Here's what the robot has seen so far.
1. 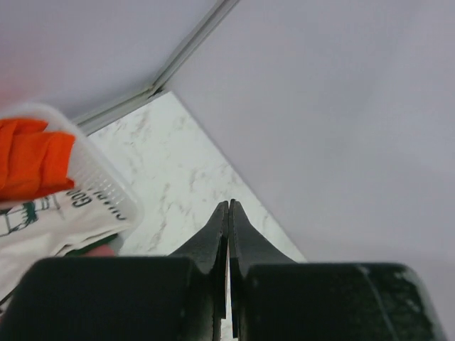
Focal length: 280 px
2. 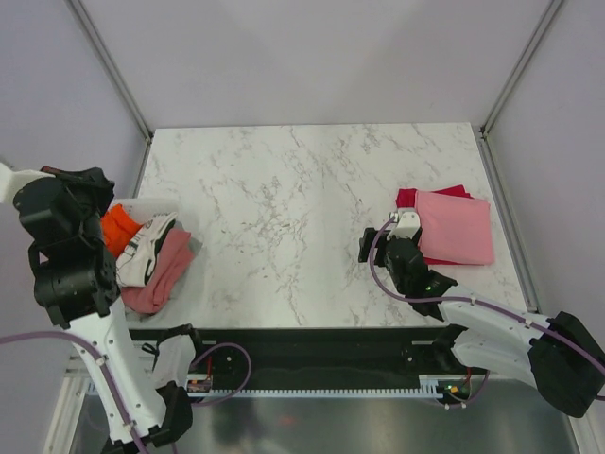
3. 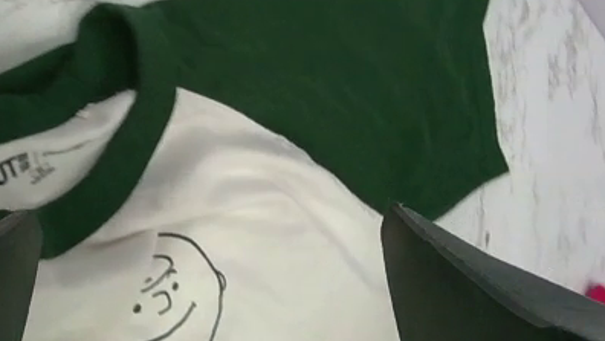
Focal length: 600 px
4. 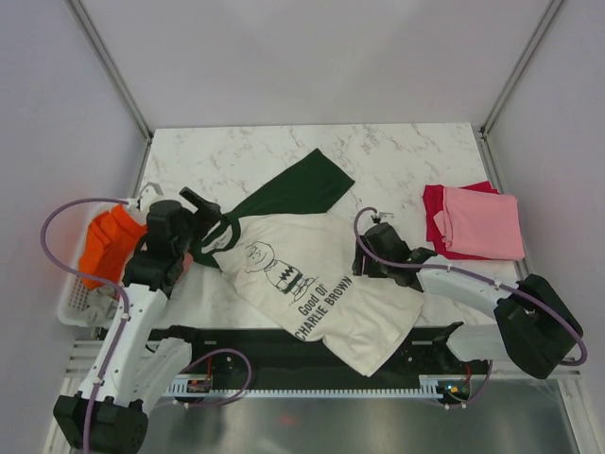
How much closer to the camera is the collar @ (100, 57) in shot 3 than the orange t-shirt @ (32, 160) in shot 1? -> 0.063 meters
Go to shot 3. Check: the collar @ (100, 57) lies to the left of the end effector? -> Yes
